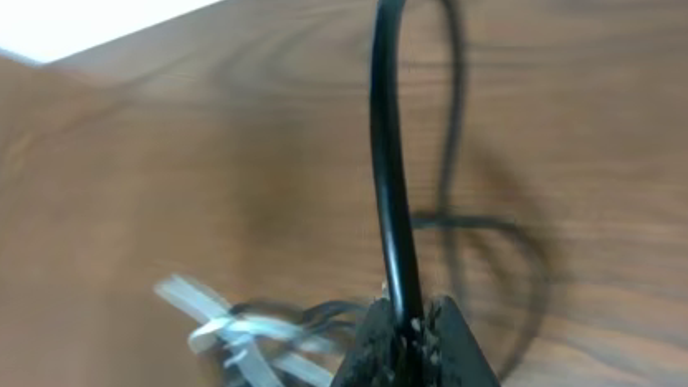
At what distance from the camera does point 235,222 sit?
54.3 centimetres

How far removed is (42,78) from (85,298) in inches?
18.05

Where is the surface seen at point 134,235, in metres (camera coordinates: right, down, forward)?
(-0.240, 0.048, 0.657)

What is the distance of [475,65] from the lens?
39.7 centimetres

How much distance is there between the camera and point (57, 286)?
0.75 m

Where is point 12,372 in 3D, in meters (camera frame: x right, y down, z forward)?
(-0.436, 0.236, 0.778)

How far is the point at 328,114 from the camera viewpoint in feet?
1.60

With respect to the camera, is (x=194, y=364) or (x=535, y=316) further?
(x=194, y=364)

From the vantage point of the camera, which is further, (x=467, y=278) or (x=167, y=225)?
(x=167, y=225)

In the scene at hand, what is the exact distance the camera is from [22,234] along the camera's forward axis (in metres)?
0.86

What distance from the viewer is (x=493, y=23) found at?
392 millimetres

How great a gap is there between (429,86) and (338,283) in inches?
6.87

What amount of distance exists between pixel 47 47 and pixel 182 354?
23.82 inches

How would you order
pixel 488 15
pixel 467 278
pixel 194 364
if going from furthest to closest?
pixel 194 364 > pixel 488 15 > pixel 467 278

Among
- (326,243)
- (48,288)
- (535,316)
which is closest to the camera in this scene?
(535,316)

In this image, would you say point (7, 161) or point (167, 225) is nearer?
point (167, 225)

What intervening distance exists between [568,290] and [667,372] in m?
0.07

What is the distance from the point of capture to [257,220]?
20.60 inches

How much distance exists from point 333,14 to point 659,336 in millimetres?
387

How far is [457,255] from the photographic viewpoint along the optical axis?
0.38 meters

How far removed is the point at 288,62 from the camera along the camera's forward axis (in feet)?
1.77

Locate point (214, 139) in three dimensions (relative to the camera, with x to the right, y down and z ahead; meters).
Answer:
(-0.138, -0.059, 0.595)

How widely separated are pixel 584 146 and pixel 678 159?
0.06 meters
